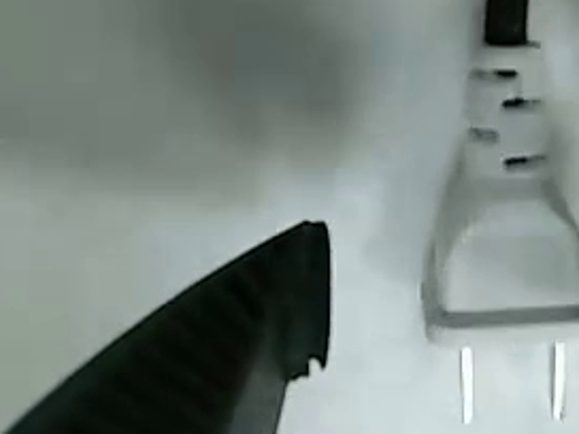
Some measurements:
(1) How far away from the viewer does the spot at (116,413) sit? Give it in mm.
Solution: 99 millimeters.
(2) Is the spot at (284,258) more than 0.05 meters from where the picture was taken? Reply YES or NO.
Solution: YES.
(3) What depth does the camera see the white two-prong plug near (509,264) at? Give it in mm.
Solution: 132 millimeters.
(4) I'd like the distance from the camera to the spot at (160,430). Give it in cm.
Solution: 9.7 centimeters.
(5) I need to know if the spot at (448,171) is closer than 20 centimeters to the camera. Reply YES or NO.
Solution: YES.
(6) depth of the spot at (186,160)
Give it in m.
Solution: 0.129 meters.
